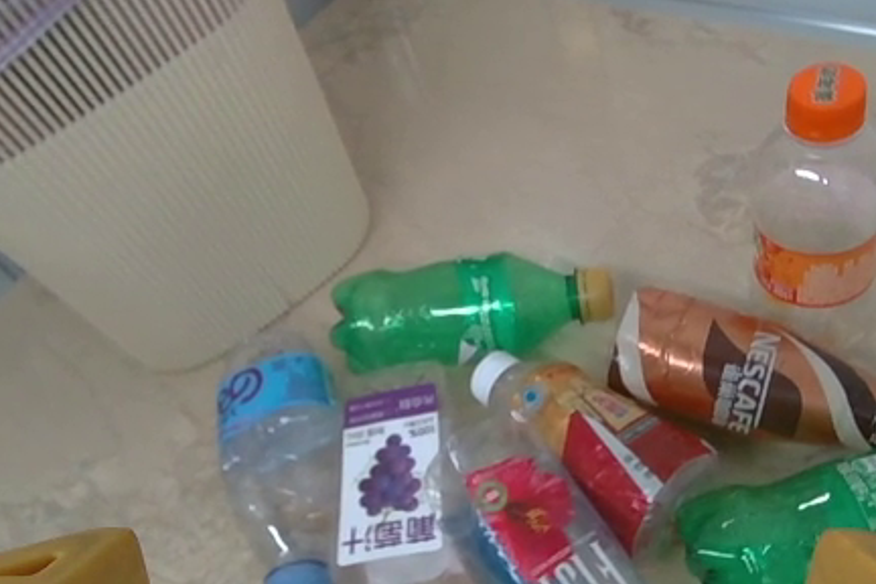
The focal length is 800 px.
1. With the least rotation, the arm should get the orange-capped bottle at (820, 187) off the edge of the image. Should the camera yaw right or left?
left
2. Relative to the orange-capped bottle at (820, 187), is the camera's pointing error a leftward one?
yes
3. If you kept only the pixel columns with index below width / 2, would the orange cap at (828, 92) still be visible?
no
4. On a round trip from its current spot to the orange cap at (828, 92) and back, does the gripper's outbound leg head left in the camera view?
no
